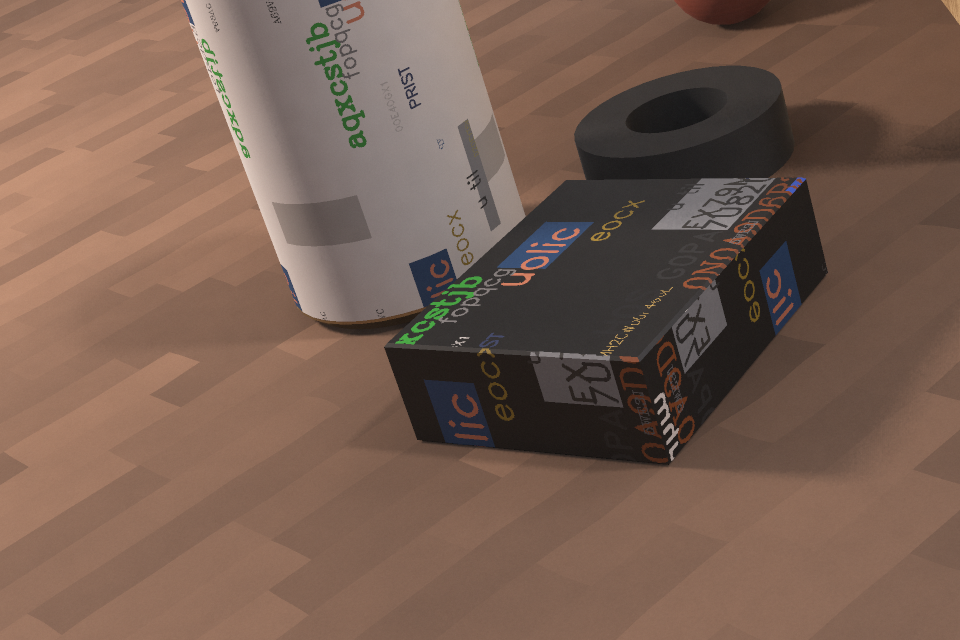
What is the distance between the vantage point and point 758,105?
547 millimetres

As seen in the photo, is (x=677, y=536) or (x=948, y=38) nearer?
(x=677, y=536)

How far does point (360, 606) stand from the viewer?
0.408 m

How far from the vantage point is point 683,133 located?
0.544 meters

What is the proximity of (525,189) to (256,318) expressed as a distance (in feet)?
0.318

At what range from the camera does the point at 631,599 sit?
1.250 ft

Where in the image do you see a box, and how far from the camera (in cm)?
[611,317], 43.1 cm

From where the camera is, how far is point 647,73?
655mm

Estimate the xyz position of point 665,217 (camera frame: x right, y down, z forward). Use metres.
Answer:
(0.047, -0.026, 0.471)

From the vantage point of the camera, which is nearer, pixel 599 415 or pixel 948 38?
pixel 599 415

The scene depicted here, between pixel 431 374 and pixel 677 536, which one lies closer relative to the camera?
pixel 677 536

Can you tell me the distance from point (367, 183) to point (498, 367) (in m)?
0.094

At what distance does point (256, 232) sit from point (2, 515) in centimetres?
16.4

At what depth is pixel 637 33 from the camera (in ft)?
2.286

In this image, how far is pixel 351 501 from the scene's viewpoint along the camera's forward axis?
0.450 meters

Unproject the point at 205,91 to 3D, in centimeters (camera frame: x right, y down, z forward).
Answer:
(-11.8, -9.8, 79.6)

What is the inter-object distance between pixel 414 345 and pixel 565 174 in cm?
16.1

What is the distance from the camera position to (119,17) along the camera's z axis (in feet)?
3.153
